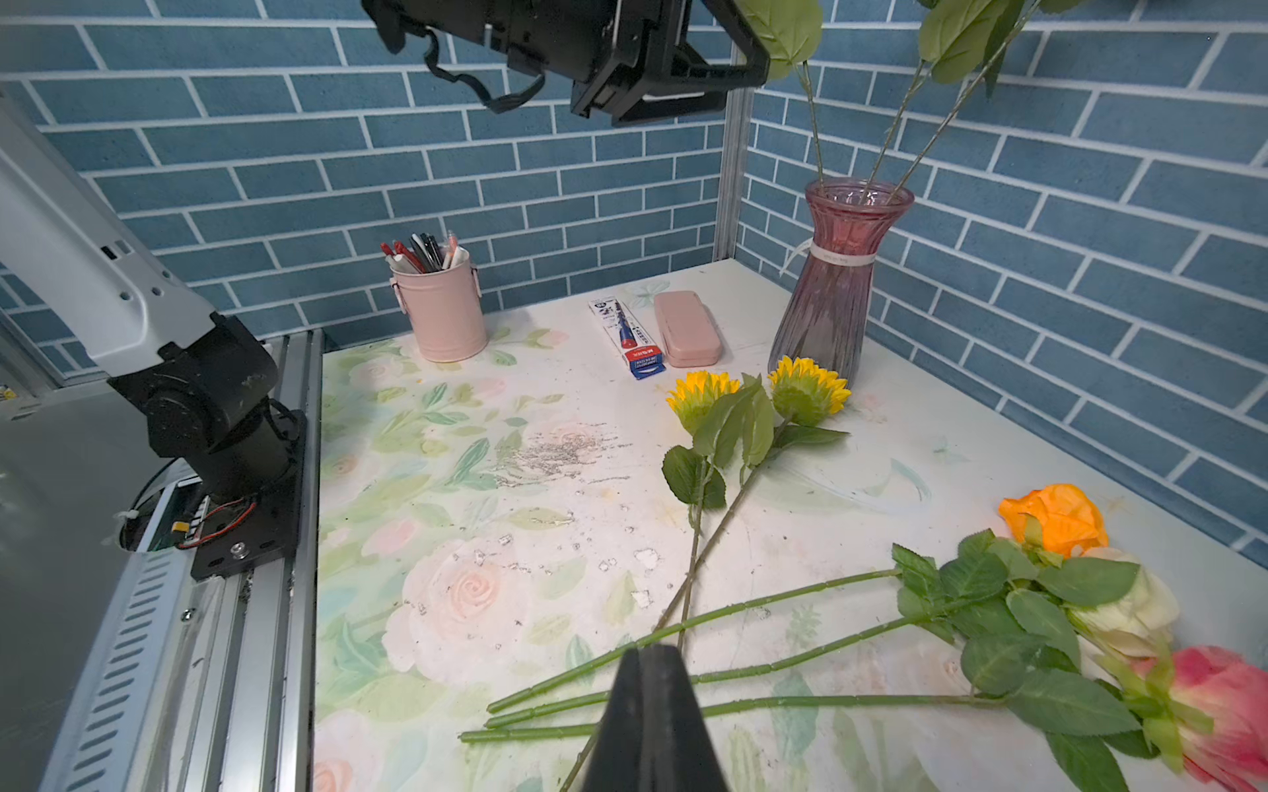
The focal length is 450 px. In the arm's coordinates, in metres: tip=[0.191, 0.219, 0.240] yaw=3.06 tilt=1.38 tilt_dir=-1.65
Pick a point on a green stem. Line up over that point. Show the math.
Green stem: pixel (539, 688)
Going straight down, the gripper lands: below the picture
Gap right in the picture: about -0.065 m
Gap up in the picture: about 0.088 m
Picture right, in the arm's axes = (cos(yaw), sin(yaw)) = (cos(3.06), sin(3.06)) = (-0.997, 0.082)
Picture up, in the arm's axes = (-sin(yaw), cos(yaw)) = (-0.082, -0.997)
Move = gap right * picture right + gap up * picture up = -0.065 * (-0.997, 0.082) + 0.088 * (-0.082, -0.997) = (0.058, -0.093) m
Goal = tip + move = (0.191, 0.219) + (0.058, -0.093) = (0.249, 0.126) m
Distance to move = sqrt(0.058^2 + (-0.093)^2) = 0.110 m
Lined up before the move (within 0.02 m)? 0.110 >= 0.02, so no
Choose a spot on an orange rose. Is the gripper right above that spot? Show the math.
Orange rose: pixel (1067, 515)
Going straight down, the gripper lands: below the picture
Gap right in the picture: about 0.343 m
Gap up in the picture: about 0.197 m
Picture right, in the arm's axes = (cos(yaw), sin(yaw)) = (cos(3.06), sin(3.06)) = (-0.997, 0.082)
Picture up, in the arm's axes = (-sin(yaw), cos(yaw)) = (-0.082, -0.997)
Move = gap right * picture right + gap up * picture up = 0.343 * (-0.997, 0.082) + 0.197 * (-0.082, -0.997) = (-0.358, -0.168) m
Goal = tip + move = (0.191, 0.219) + (-0.358, -0.168) = (-0.167, 0.051) m
Distance to move = sqrt((-0.358)^2 + (-0.168)^2) = 0.395 m
Lined up (within 0.02 m)? 0.395 >= 0.02, so no
